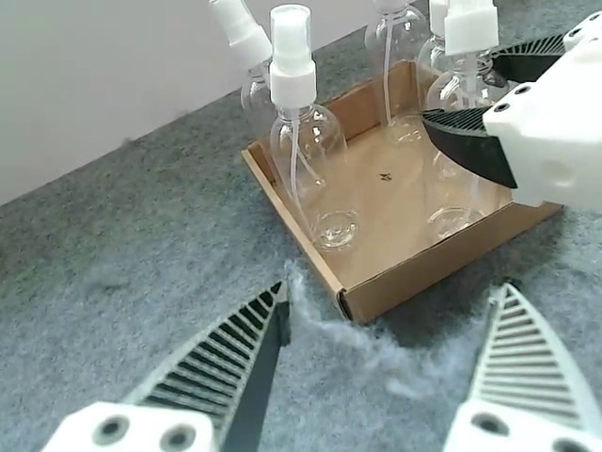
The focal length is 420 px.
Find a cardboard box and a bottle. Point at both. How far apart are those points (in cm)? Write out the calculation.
Cardboard box: at (420, 263), depth: about 22.1 cm
Bottle: at (308, 145), depth: about 22.6 cm
Offset in the image plane: about 8.5 cm
Depth offset = 22.6 - 22.1 = 0.5 cm
Distance = sqrt(offset in the image plane^2 + depth offset^2) = sqrt(8.5^2 + 0.5^2) = 8.5 cm
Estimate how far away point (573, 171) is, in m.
0.129
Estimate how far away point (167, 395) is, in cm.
8.6
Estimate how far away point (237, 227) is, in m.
0.320
